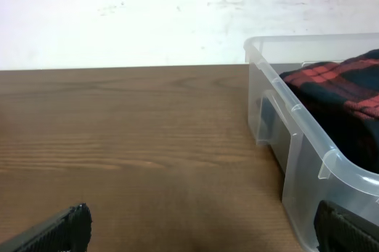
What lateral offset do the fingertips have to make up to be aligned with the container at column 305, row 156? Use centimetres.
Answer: right 9.4 cm
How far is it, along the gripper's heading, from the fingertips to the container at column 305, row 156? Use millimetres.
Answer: 104 mm
